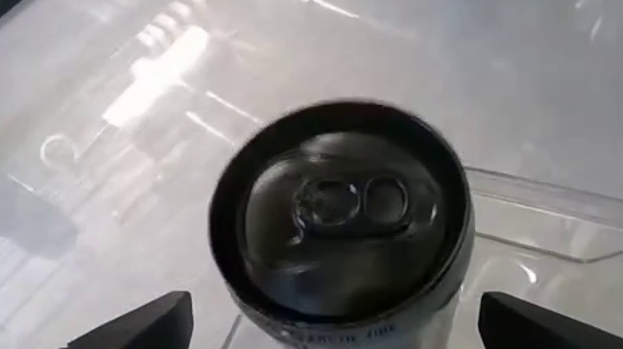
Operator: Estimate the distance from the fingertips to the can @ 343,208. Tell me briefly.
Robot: The can @ 343,208 lies roughly 0.034 metres from the fingertips.
